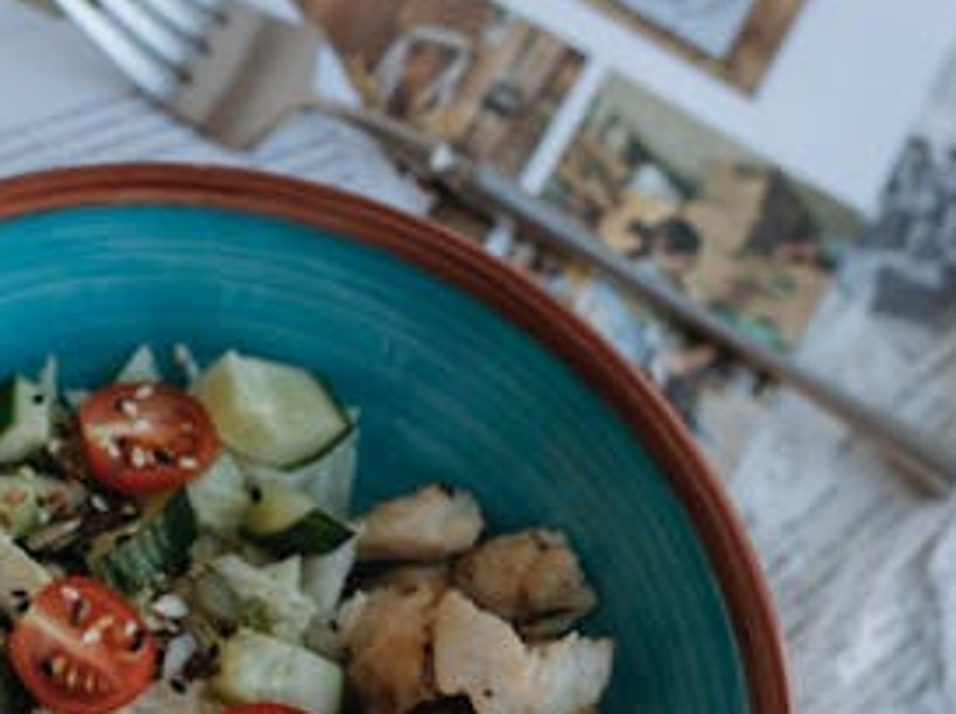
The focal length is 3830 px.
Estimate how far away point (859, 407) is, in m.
0.68
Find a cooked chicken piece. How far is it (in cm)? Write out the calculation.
Location: (516, 670)
Edges: (435, 638), (597, 698)
Apparent span = sqrt((597 - 435)^2 + (698 - 638)^2) = 173 px
Real span: about 2.7 cm
Depth = focal length * real span / apparent span = 3830 * 2.7 / 173 = 59.8 cm
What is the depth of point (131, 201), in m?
0.63
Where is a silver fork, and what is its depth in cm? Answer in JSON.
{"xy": [274, 82], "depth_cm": 68.4}
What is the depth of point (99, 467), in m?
0.62
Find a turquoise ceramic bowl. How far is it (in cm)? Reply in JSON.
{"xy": [418, 421], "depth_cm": 63.9}
